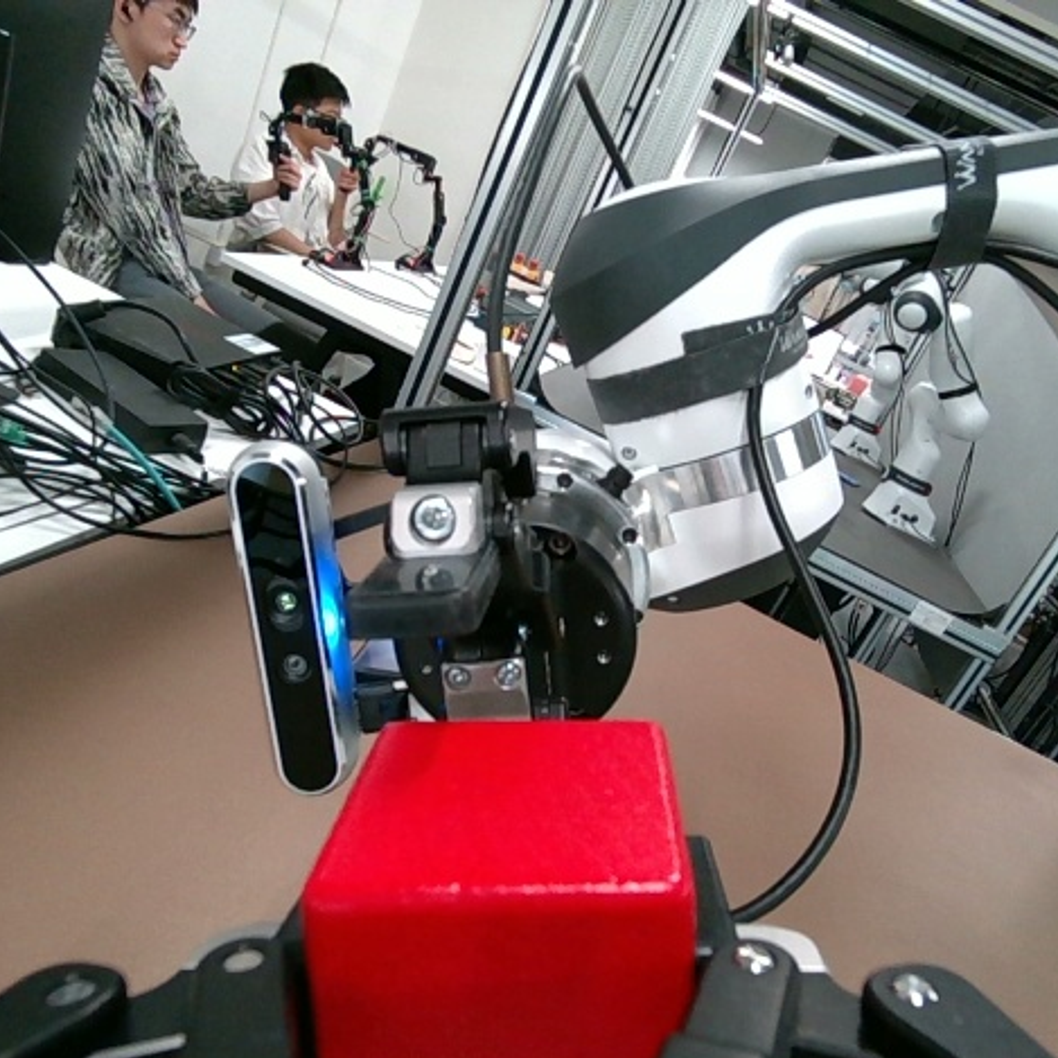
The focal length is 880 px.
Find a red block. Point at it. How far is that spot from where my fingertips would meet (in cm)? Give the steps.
Where the fingertips would meet: pixel (520, 882), depth ≈ 16.4 cm
Red block: pixel (501, 889), depth ≈ 11.2 cm
Forward = object depth − fingertip depth = 11.2 − 16.4 = -5.2 cm
Right of the fingertips ≈ 0.1 cm
Down from the fingertips ≈ -1.9 cm
Total distance = √(forward² + right² + down²) = √((-5.2)² + 0.1² + (-1.9)²) = 5.5 cm
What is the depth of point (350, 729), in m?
0.226
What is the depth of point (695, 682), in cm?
99.0
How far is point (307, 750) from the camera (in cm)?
22.0
